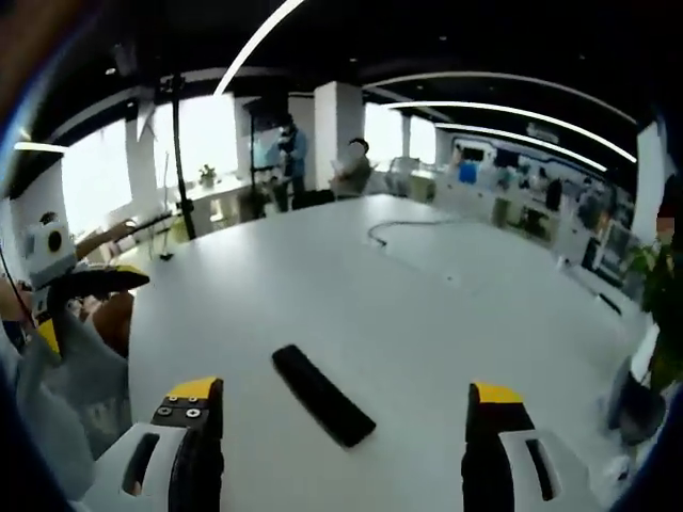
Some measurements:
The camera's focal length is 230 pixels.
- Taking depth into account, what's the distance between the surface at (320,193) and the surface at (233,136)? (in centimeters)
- 202.8 centimeters.
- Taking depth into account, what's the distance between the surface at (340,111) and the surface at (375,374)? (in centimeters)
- 365.7 centimeters.
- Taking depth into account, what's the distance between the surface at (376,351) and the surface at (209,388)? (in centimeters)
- 23.1 centimeters.
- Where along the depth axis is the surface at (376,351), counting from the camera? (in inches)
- 11.0 inches.
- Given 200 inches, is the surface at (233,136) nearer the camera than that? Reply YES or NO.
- YES.
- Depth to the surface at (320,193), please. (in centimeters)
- 211.1 centimeters.
